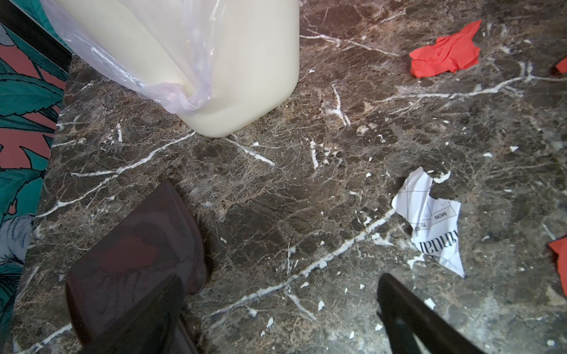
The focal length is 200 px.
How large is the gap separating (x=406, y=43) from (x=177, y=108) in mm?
337

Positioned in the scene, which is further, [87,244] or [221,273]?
[87,244]

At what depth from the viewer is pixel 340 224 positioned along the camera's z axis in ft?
0.75

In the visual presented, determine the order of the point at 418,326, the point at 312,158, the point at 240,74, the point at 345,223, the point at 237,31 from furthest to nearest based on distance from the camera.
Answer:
the point at 312,158
the point at 345,223
the point at 240,74
the point at 237,31
the point at 418,326

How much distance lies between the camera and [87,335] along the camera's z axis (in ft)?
0.73

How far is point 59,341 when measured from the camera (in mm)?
233

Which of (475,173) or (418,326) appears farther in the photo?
(475,173)

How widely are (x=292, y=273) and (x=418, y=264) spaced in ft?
0.42

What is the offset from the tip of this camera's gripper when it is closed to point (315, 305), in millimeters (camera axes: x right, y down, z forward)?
(39, 79, 110)

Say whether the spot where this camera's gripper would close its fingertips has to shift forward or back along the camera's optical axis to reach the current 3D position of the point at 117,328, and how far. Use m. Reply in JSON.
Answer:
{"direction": "back", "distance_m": 0.031}

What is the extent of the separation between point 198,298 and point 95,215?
0.643ft

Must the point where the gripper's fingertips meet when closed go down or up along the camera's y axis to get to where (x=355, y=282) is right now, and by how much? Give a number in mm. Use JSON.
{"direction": "down", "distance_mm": 57}

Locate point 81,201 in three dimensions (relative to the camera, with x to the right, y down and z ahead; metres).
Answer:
(-0.292, 0.043, 0.296)

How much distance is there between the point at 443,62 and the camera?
0.882 ft

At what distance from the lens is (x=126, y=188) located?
29.2 cm

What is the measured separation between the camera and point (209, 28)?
127 millimetres

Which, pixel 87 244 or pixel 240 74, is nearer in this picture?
pixel 240 74

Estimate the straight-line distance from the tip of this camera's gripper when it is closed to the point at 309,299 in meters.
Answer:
0.14

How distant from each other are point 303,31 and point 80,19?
1.001ft

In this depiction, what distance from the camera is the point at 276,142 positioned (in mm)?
278

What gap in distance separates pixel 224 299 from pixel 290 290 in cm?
7.4

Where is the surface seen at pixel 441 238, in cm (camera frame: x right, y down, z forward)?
(16.2, 6.2, 19.5)

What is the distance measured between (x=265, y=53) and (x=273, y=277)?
0.736 feet

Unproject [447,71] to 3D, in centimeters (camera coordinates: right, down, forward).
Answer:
(23.3, -12.8, 27.3)

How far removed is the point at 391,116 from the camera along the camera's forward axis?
26.3cm

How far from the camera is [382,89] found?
0.28m

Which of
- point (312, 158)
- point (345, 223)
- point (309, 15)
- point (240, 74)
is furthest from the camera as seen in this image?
point (309, 15)
